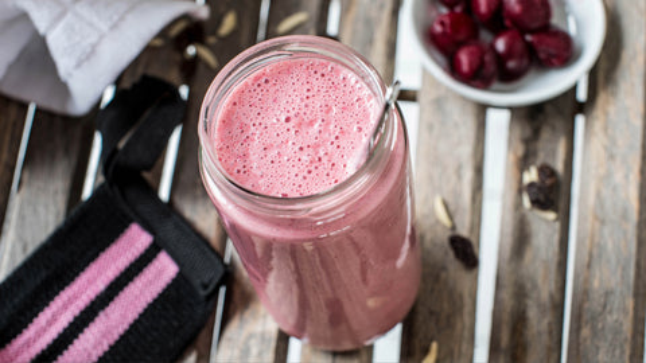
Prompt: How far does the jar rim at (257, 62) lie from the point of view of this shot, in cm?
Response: 48.2cm.

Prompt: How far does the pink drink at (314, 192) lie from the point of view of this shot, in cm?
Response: 45.9cm.

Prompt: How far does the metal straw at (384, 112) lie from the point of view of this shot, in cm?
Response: 44.6cm.

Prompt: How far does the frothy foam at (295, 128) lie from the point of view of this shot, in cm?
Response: 47.4cm.

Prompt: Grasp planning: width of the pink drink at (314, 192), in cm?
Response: 8.0cm.

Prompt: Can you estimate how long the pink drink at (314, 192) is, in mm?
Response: 132mm.

